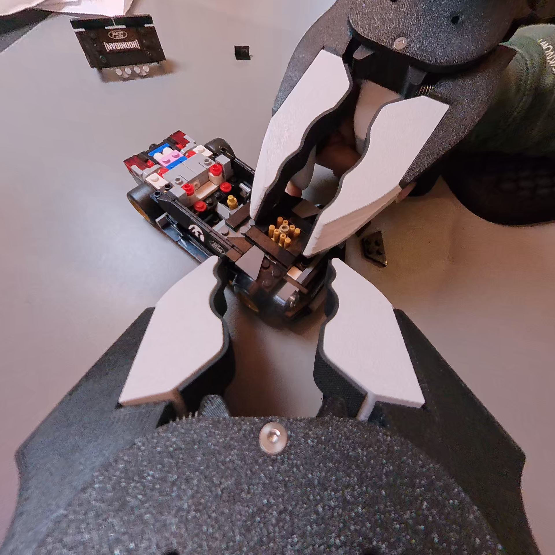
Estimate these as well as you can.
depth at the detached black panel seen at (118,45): 8.1 inches
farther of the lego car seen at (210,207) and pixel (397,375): The lego car seen at (210,207)
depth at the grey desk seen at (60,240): 6.1 inches
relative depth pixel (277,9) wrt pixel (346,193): 7.6 inches
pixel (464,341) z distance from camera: 6.5 inches
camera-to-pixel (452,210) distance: 8.4 inches
